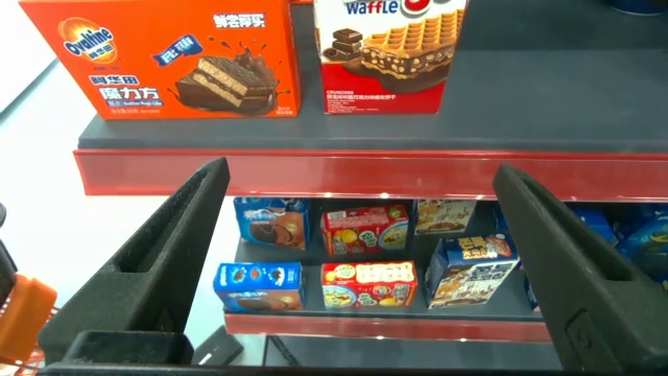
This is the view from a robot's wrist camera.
[request] Compute the depth of the wafer box at [386, 41] in camera coordinates. I need it in centimeters.
[reply] 23.4 cm
[request] What length does the red box at [360, 283] have in centimeters?
[reply] 14.0 cm
[request] Who's farther from the camera here, the red box at [360, 283] or the orange cake box at [168, 59]?
[reply] the red box
